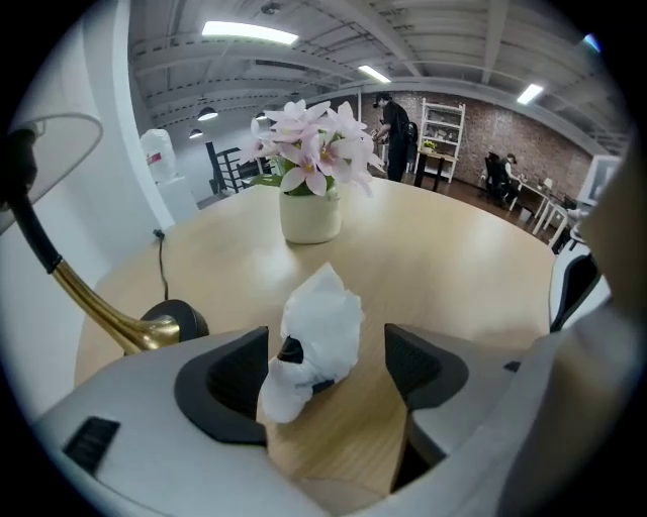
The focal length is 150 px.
Taking depth into account, the surface at <358, 282> and the surface at <296, 202> are 13.2 centimeters apart.
The range from the camera to the crumpled tissue at pixel <320, 308> is 9.0 centimeters.
Looking through the camera, the surface at <216, 235> is about 28.0 centimeters away.
The camera sees the surface at <358, 282> at a depth of 17.9 centimeters.
Measured from the camera, the surface at <296, 202> is 19.8 centimeters away.
The depth of the surface at <276, 347> exceeds that of the surface at <318, 311> by 3.6 centimeters.
